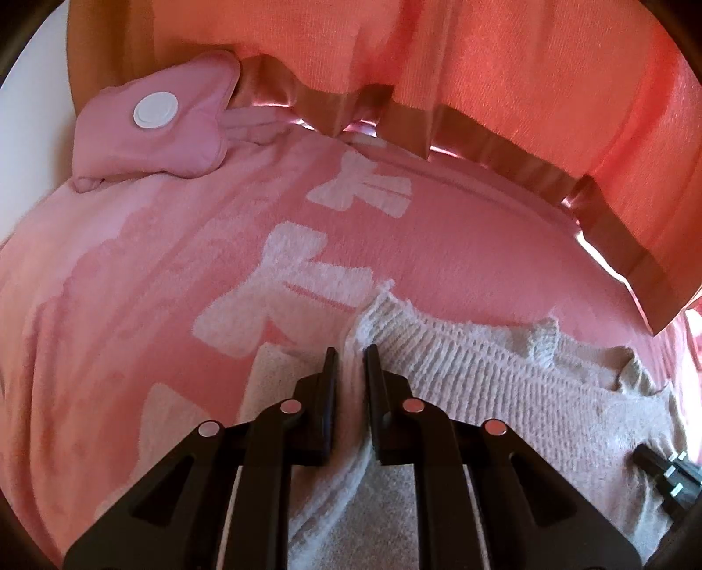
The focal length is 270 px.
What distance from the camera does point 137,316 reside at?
0.447 ft

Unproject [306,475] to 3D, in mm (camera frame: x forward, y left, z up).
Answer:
(90, 18, -77)

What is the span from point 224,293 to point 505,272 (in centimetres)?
22.6

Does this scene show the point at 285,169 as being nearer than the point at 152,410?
No

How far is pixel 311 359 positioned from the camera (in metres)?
0.14

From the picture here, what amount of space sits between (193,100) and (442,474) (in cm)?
33.4

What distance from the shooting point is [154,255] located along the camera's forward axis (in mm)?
167

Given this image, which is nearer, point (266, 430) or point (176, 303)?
point (266, 430)

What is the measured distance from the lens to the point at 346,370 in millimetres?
117

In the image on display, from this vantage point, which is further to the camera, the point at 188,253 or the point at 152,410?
the point at 188,253

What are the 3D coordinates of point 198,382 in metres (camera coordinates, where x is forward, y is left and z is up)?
(0.124, 0.082, -0.051)

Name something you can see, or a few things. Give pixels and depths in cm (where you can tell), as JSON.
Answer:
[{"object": "white wall", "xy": [31, 110]}, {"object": "orange curtain", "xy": [483, 66]}, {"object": "cream knit sweater", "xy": [505, 395], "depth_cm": 13.6}, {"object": "white disc", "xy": [155, 109], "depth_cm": 17.4}, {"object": "pink blanket", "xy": [132, 285], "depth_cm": 14.8}]

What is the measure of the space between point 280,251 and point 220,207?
0.253 ft

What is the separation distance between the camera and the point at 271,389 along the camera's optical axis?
124 mm

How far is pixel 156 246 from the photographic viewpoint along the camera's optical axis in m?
0.17

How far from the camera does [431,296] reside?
0.18m

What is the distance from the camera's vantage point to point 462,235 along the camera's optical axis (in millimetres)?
234

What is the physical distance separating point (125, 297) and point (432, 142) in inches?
14.93
